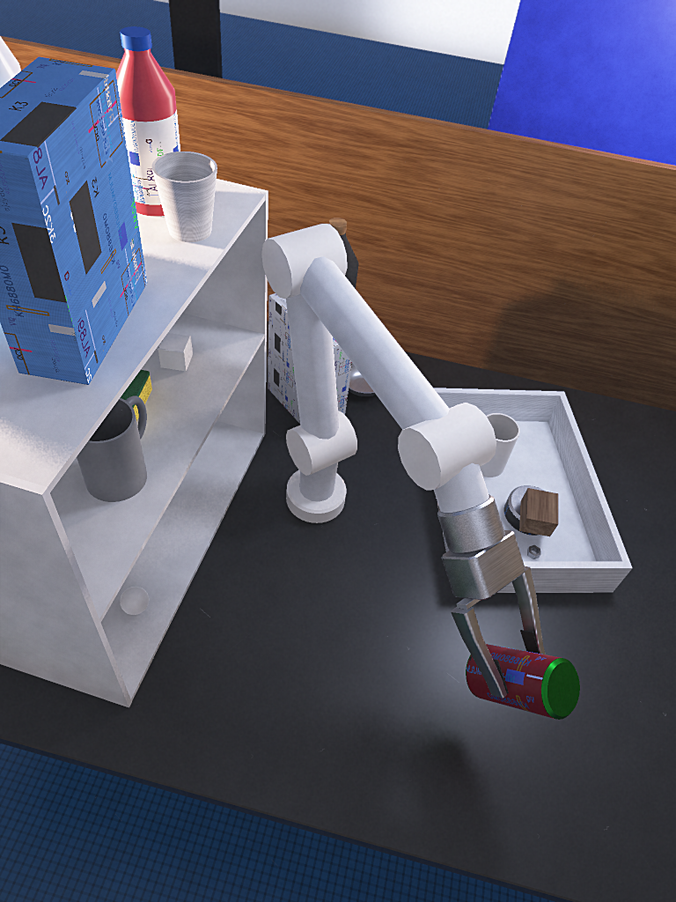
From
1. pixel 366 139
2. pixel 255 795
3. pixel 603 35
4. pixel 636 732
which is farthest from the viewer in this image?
pixel 603 35

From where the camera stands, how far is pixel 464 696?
0.938m

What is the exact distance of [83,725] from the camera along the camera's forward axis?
0.868 metres

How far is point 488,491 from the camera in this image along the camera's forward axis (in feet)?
3.868

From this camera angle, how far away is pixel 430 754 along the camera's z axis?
883 millimetres

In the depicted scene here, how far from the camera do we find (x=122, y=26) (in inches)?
178.42

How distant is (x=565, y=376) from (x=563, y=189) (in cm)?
47.3

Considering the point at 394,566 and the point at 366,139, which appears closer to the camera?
the point at 394,566

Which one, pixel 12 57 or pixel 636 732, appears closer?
pixel 12 57

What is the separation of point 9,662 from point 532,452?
0.920m

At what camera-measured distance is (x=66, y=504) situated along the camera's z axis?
802 millimetres

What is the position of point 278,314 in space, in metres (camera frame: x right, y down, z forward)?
(-0.101, -0.231, 1.135)

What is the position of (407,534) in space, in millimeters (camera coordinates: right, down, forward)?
(116, 138, 1108)

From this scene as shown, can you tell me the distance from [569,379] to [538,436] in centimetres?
41.8

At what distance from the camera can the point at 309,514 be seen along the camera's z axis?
1.085 meters

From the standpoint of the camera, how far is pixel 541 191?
1309mm

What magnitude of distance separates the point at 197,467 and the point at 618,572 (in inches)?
27.52
